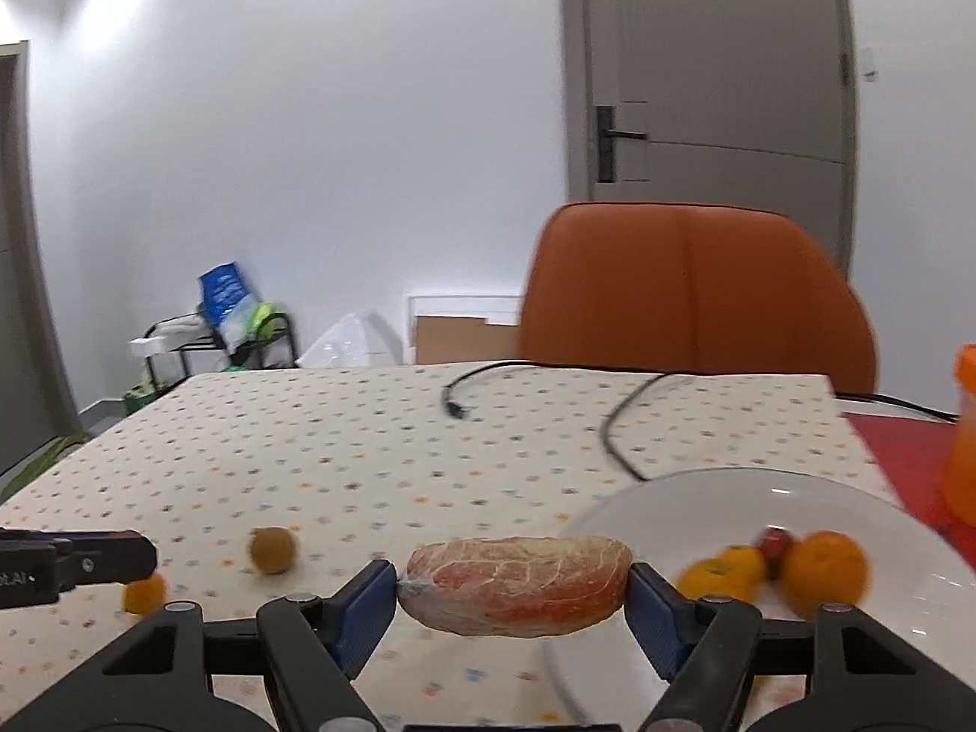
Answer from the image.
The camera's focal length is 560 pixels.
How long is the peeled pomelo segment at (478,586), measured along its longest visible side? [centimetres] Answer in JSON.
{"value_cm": 5}
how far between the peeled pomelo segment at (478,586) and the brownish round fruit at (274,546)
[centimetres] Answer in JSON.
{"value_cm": 20}
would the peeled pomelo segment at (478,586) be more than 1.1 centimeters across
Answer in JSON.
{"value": true}
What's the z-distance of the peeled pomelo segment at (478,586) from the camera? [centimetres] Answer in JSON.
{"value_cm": 12}
